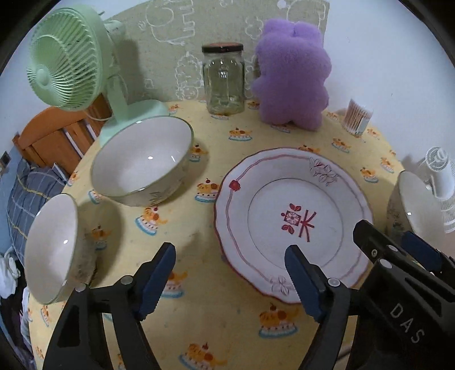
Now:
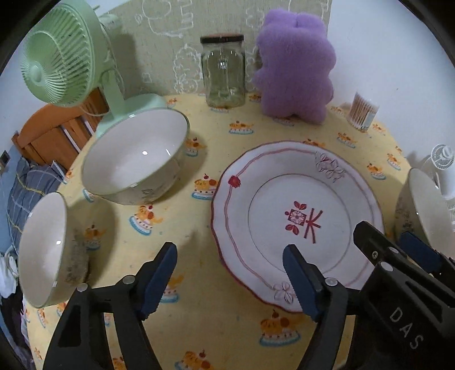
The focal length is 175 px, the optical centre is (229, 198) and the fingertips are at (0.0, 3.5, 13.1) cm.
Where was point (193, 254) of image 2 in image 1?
[196, 253]
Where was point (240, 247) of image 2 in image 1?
[241, 245]
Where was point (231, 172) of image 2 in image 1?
[232, 176]
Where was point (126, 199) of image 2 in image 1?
[134, 201]
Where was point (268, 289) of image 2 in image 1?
[266, 282]
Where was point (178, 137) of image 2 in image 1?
[183, 144]
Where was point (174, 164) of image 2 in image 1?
[179, 169]
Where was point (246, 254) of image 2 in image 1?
[246, 251]
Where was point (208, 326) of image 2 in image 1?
[211, 319]
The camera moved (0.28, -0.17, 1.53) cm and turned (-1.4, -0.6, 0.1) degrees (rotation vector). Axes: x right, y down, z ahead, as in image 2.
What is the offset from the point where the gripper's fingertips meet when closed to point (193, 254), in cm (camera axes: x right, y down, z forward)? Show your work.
In image 1: (196, 253)
Lens distortion: small
With the camera's turn undone = (196, 253) rotated by (1.4, 0.6, -0.1) degrees = (198, 248)
Parallax in y = 248 - 254 = -6 px, too small to triangulate
Depth ≈ 15.8 cm
Right of the camera ≈ -3.4 cm
Down from the camera ≈ 5.3 cm
From the fingertips = (right, down, depth) - fingertips = (-3.4, 5.3, 15.8) - (0.0, 3.5, 13.1) = (-3.4, 1.8, 2.7) cm
Between the fingers? no
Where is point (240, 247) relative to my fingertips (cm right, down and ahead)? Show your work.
In image 1: (241, 245)
Lens distortion: small
With the camera's turn undone = (241, 245) rotated by (1.4, 0.6, -0.1) degrees = (243, 240)
Parallax in y = 240 - 247 = -7 px, too small to triangulate
Depth ≈ 13.8 cm
Right of the camera = (x - centre x) × depth / focal length = (240 - 229) × 13.8 / 175 = 0.9 cm
Down from the camera = (y - centre y) × depth / focal length = (247 - 198) × 13.8 / 175 = 3.9 cm
From the fingertips = (right, down, depth) - fingertips = (0.9, 3.9, 13.8) - (0.0, 3.5, 13.1) = (0.9, 0.4, 0.7) cm
Between the fingers? maybe
